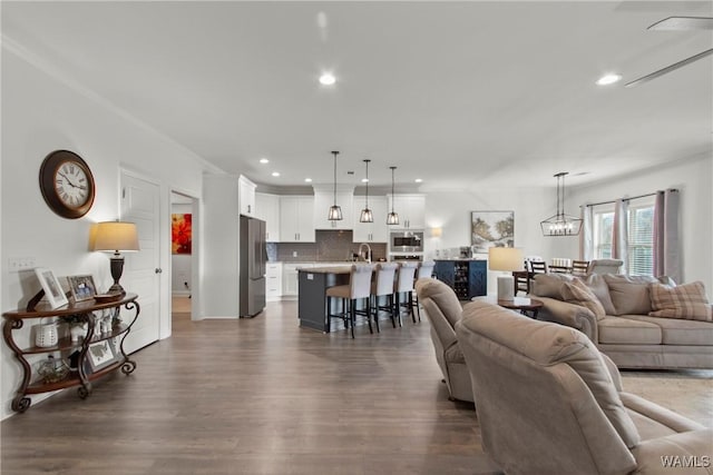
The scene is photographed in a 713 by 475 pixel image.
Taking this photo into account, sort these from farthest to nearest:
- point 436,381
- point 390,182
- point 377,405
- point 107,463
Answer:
1. point 390,182
2. point 436,381
3. point 377,405
4. point 107,463

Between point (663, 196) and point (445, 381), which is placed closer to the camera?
point (445, 381)

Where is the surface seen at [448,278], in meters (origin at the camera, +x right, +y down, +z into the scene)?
(2.15, 0.96, 7.90)

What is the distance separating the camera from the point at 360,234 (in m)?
8.16

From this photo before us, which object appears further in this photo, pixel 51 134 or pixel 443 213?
pixel 443 213

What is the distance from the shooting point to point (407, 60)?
8.62ft

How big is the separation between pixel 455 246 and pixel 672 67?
6.72m

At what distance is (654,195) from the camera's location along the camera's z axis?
606cm

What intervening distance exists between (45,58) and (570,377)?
4.03 m

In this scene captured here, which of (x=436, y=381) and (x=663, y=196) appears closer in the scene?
(x=436, y=381)

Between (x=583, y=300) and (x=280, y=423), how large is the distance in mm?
3274

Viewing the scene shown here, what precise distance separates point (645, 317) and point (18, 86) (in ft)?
20.4

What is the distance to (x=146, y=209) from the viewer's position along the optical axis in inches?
166

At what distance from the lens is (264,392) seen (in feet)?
9.69

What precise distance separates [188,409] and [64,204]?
210cm

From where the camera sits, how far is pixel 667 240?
219 inches

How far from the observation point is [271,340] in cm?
453

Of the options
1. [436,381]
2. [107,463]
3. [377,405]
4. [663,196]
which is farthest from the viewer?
[663,196]

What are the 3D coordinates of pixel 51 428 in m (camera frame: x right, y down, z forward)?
(-2.15, 1.35, 2.38)

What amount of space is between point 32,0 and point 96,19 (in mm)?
303

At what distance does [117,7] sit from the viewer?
204cm

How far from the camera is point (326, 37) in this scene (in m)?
2.33

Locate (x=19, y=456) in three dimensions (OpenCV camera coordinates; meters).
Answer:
(-2.06, 1.34, 2.07)
